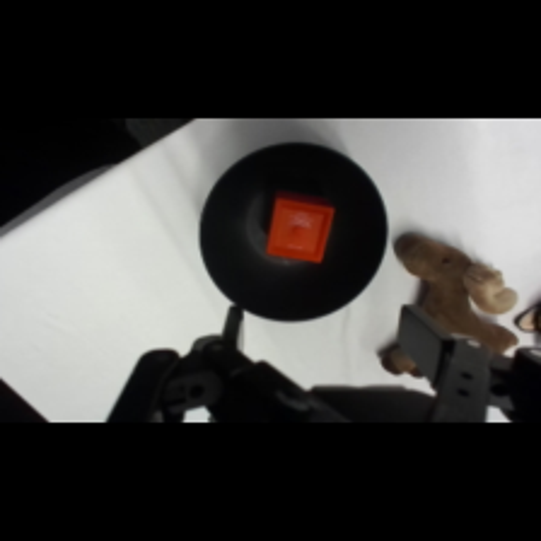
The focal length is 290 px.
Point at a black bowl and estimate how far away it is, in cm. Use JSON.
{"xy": [237, 216], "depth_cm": 31.7}
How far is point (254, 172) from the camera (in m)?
0.28
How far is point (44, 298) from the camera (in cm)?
38.3
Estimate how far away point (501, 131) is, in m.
0.28
